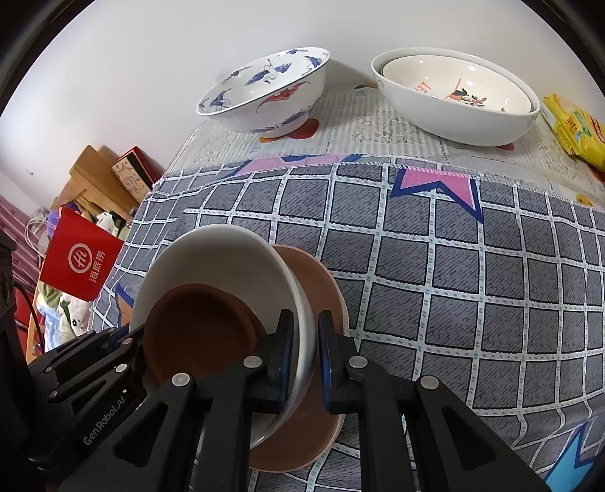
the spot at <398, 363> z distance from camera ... 12.5 cm
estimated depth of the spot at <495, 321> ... 11.8 cm
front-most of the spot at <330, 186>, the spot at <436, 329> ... the spot at <436, 329>
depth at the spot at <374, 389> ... 6.3 cm
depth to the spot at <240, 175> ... 22.9 cm
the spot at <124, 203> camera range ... 61.0 cm
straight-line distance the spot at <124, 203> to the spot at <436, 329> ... 89.6 cm
